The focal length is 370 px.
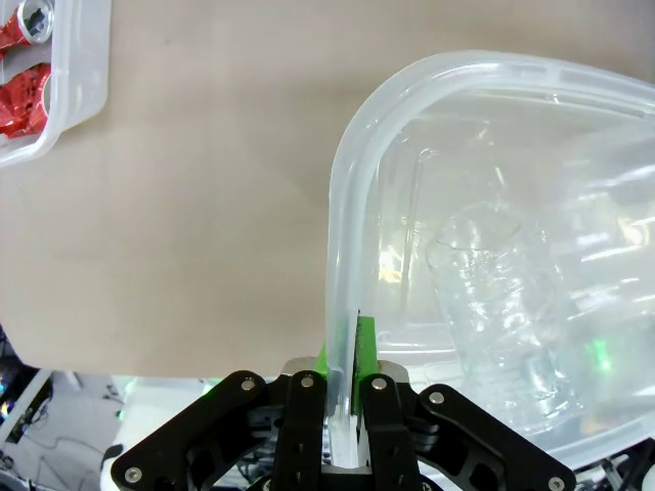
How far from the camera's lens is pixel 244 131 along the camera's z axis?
280 millimetres

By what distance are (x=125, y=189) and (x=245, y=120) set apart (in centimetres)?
12.6

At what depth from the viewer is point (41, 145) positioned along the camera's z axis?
17.6 centimetres

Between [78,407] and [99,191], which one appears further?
[78,407]

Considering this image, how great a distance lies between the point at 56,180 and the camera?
0.285 meters

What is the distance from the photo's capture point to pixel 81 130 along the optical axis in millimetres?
269

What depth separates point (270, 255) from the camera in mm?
324

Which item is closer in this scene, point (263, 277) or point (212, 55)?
point (212, 55)

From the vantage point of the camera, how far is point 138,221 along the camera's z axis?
30.6 cm

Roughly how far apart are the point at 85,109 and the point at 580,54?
0.433 m

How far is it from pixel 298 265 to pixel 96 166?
0.207m

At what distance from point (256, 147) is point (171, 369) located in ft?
0.863

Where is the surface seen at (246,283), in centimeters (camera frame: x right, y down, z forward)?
(-7.5, 3.0, 33.5)

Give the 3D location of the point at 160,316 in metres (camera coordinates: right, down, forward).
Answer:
(-0.170, 0.067, 0.348)

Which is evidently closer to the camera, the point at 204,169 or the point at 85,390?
the point at 204,169

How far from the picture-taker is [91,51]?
225 mm

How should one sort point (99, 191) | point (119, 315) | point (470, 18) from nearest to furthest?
1. point (470, 18)
2. point (99, 191)
3. point (119, 315)

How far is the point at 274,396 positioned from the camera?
10.7 centimetres

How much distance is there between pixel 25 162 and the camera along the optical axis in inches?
10.82

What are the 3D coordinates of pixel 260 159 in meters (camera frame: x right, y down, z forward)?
(-0.054, -0.074, 0.289)

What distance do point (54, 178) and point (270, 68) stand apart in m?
0.231

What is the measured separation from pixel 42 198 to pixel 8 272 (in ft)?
0.411

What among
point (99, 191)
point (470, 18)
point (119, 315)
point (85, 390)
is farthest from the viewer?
point (85, 390)
